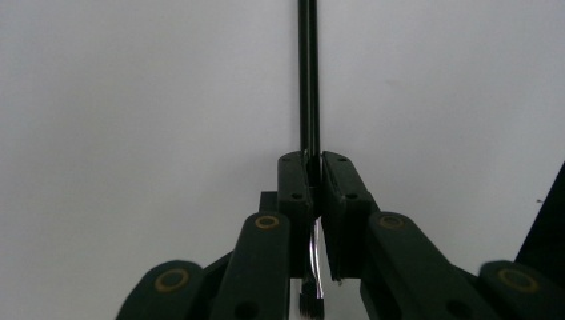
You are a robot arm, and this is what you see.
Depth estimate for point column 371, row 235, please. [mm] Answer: I'd say 70 mm.
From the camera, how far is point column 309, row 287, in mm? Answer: Roughly 89 mm from the viewpoint.
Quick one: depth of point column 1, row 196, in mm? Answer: It's roughly 114 mm from the lens.
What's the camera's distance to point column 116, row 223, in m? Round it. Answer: Roughly 0.11 m.
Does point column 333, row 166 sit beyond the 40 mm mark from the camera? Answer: yes
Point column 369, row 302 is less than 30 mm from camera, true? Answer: no
